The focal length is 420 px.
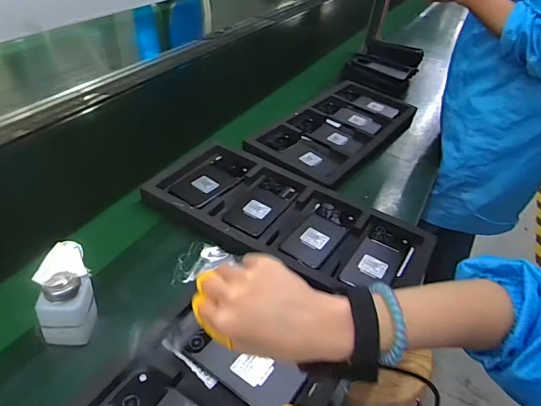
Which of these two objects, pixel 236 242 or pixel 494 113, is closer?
pixel 236 242

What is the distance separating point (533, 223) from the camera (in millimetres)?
2516

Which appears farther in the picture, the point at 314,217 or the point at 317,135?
the point at 317,135

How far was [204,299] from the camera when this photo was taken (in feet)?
1.10

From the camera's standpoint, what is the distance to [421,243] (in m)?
0.74

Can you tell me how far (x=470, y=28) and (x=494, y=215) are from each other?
0.46m

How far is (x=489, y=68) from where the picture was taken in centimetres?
84.3

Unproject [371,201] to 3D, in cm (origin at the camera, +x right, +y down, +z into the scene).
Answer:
(21.1, -0.3, 87.5)

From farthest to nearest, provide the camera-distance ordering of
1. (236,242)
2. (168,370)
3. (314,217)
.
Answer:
(314,217)
(236,242)
(168,370)

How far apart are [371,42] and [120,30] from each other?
1.34 m

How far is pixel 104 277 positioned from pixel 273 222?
0.29 meters

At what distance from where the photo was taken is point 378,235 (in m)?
0.74

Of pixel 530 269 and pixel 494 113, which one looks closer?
pixel 530 269

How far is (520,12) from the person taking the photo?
0.72m

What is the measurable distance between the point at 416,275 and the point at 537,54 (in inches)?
17.71

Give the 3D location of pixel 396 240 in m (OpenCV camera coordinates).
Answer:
(0.225, 0.066, 0.744)

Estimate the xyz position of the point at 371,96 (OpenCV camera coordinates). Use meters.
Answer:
(0.289, -0.305, 1.199)

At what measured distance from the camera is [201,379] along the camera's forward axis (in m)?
0.47

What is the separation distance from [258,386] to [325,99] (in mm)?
836

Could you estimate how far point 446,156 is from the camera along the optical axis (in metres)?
0.97

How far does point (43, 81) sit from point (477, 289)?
239.6 centimetres

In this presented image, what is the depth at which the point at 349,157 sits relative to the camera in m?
0.91

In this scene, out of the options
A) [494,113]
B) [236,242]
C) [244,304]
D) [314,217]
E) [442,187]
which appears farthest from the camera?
[442,187]
